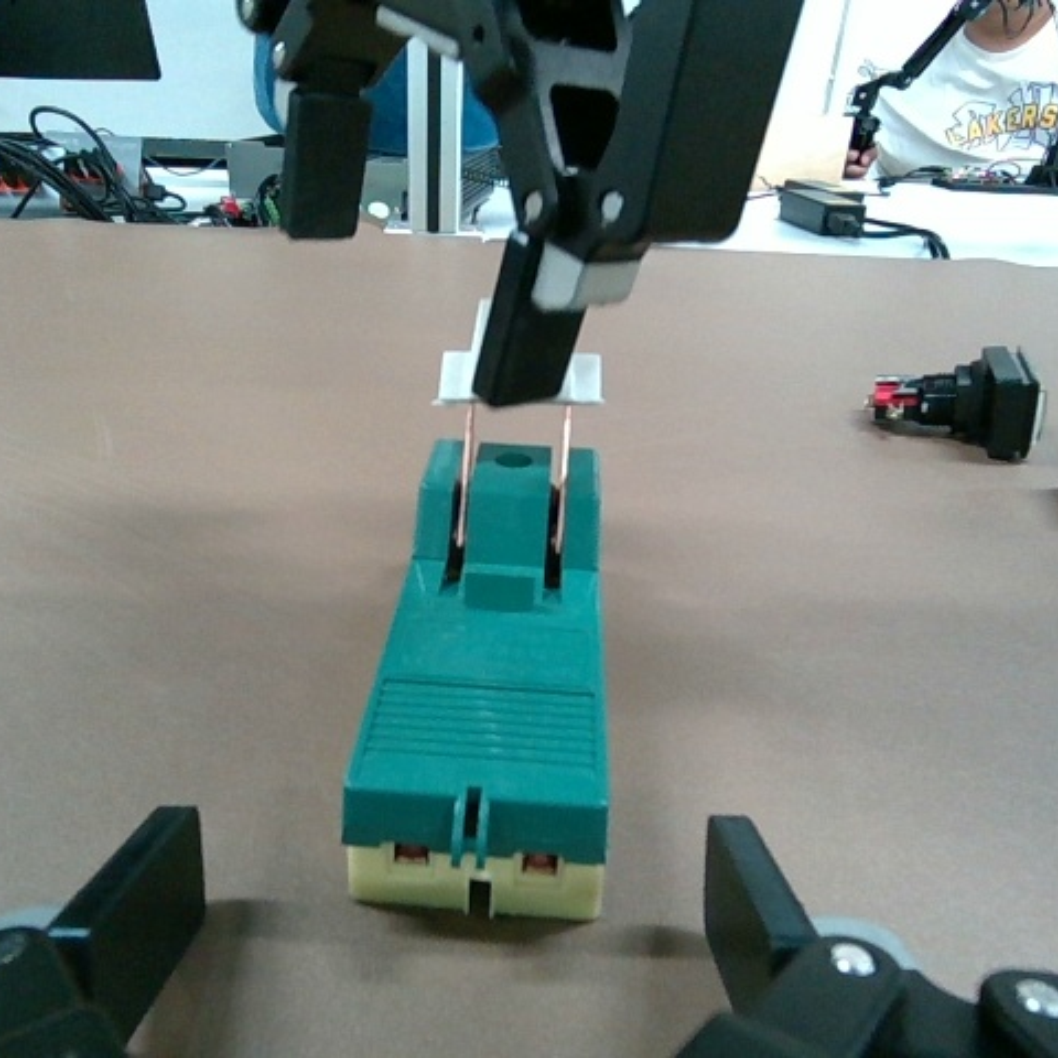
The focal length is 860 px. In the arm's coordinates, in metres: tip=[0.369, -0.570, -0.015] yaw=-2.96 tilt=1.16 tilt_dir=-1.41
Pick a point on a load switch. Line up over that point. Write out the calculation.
Load switch: at (477, 706)
Where the gripper would land: (453, 861)
Error right in the image ≈ 0.004 m
Error up in the image ≈ 0.003 m
Image right, in the arm's axes = (cos(yaw), sin(yaw)) = (cos(-2.96), sin(-2.96)) = (-0.984, -0.181)
Image up, in the arm's axes = (-sin(yaw), cos(yaw)) = (0.181, -0.984)
Move = error right * image right + error up * image up = 0.004 * (-0.984, -0.181) + 0.003 * (0.181, -0.984) = (-0.003, -0.004) m
Target = tip + move = (0.369, -0.570) + (-0.003, -0.004) = (0.366, -0.574) m
Distance to move = sqrt((-0.003)^2 + (-0.004)^2) = 0.005 m
Lined up before moving (within 0.02 m)? 0.005 < 0.02, so yes
